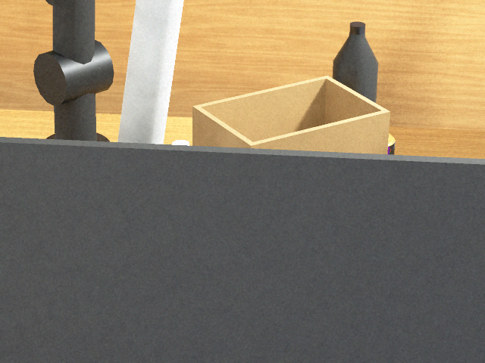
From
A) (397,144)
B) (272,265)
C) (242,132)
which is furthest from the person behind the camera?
(397,144)

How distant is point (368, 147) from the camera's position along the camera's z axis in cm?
295.8

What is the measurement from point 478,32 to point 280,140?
0.793 metres

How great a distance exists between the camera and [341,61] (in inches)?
122.42

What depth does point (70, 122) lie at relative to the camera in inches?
125.29

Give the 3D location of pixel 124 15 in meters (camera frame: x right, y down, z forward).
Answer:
(-0.254, -0.359, 3.495)

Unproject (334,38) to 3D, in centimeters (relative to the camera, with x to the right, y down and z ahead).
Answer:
(19.8, -30.7, 348.3)

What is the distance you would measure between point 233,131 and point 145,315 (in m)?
0.419

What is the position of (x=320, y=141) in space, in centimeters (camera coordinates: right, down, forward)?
(14.0, -7.2, 289.0)

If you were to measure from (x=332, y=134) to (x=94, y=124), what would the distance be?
55.5 centimetres

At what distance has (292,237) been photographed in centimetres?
252.6

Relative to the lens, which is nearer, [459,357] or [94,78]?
[459,357]

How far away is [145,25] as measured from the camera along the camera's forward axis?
2562mm

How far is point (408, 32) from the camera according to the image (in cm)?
346.5

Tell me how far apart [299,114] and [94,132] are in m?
0.426

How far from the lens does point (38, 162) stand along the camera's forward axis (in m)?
2.500

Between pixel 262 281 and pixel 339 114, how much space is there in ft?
1.994

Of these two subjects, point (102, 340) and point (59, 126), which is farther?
point (59, 126)

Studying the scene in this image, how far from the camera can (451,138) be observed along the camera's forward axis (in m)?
3.389

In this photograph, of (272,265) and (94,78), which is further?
(94,78)

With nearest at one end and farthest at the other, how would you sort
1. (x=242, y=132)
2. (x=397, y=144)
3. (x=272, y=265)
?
(x=272, y=265), (x=242, y=132), (x=397, y=144)

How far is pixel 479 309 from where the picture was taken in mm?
2558

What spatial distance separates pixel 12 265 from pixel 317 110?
78.2 cm
